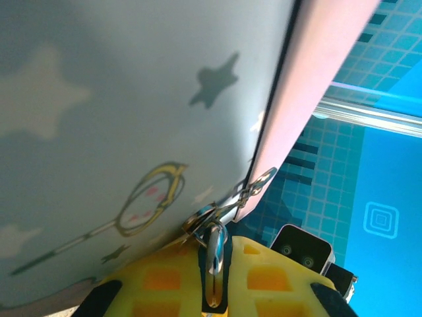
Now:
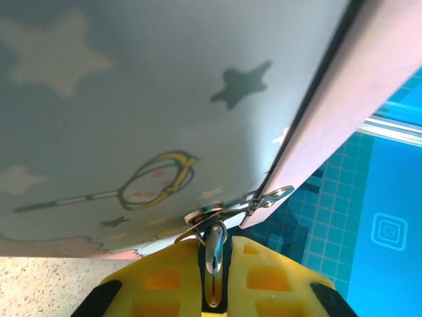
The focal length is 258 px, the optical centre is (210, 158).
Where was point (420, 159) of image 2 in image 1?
[410, 148]
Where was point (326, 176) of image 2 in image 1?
[318, 167]
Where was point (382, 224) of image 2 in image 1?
[374, 213]
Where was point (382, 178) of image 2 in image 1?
[374, 168]
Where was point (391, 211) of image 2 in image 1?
[382, 200]
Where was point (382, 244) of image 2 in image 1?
[375, 232]
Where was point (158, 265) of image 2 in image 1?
on the gripper
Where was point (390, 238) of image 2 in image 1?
[382, 226]
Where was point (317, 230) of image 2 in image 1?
[310, 221]
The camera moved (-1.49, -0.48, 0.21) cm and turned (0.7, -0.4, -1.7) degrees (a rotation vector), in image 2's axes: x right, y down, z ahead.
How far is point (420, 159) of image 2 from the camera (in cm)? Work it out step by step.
Match in image 1: (410, 148)
Lens distortion: small
Corrected for the turn = (410, 148) rotated by (-0.7, 0.4, 1.7) degrees = (413, 157)
Disparity in x = 413 - 420 = -7 px, too small to triangulate
Depth ≈ 64.9 cm
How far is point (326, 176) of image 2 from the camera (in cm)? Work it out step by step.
Match in image 1: (318, 167)
Lens distortion: small
Corrected for the turn = (318, 167) rotated by (-0.7, 0.4, 1.7) degrees = (320, 173)
Disparity in x = 320 - 326 = -6 px, too small to triangulate
Depth ≈ 65.8 cm
